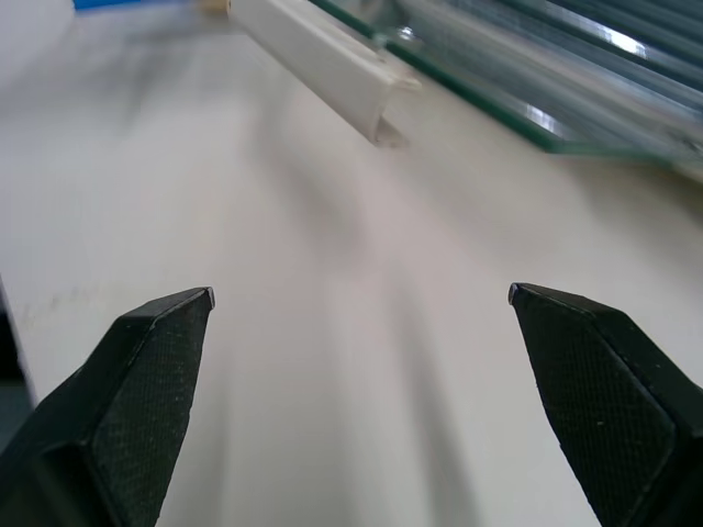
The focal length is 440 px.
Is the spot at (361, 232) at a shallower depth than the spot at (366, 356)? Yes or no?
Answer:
no
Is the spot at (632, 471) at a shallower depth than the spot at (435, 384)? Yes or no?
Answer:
yes
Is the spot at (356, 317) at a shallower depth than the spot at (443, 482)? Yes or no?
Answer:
no
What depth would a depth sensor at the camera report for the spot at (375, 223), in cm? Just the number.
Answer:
21.7
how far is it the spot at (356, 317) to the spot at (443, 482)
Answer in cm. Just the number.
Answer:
7.2
